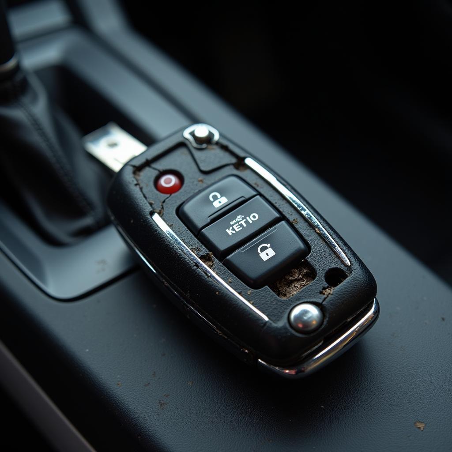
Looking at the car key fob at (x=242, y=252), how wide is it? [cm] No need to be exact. 4 cm.
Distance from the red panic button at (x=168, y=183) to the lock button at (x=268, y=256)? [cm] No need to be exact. 3 cm.
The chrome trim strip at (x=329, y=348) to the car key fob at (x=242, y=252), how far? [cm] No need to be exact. 3 cm.
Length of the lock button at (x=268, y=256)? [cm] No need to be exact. 2 cm.
